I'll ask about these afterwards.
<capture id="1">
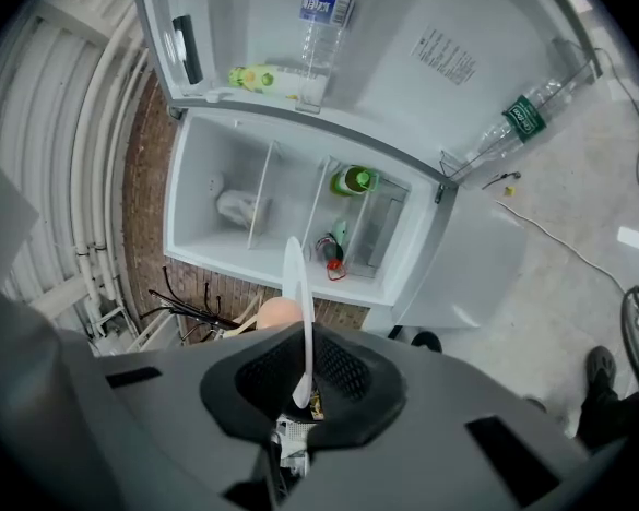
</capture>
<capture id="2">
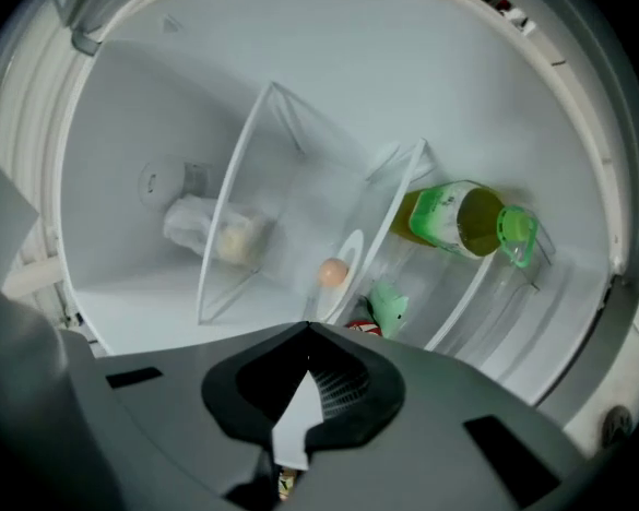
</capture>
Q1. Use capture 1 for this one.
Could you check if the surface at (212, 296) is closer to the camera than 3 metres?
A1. Yes.

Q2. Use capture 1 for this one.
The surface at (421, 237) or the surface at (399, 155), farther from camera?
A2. The surface at (421, 237).

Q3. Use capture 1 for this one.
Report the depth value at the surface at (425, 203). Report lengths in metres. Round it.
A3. Approx. 0.46 metres.

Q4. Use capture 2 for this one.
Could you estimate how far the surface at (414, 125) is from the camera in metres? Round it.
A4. Approx. 0.14 metres.

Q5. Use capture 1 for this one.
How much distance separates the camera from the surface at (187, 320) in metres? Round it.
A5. Approx. 1.27 metres.

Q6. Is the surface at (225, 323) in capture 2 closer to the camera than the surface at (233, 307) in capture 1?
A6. Yes.

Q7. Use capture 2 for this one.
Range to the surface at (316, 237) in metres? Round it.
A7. Approx. 0.48 metres.

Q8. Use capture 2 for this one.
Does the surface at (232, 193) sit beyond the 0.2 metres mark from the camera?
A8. Yes.

